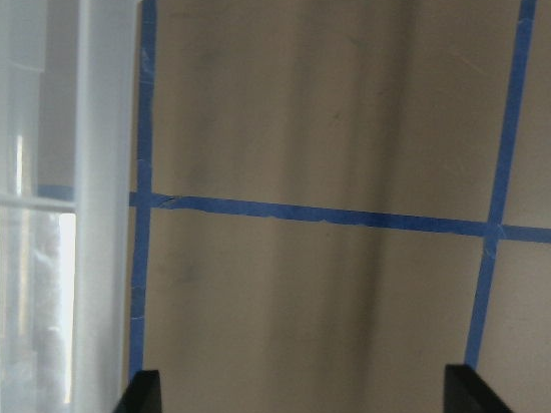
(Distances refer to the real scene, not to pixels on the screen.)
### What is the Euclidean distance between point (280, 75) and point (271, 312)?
About 16.0 cm.

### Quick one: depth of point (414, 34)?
About 29.7 cm.

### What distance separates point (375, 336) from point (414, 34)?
About 20.4 cm.

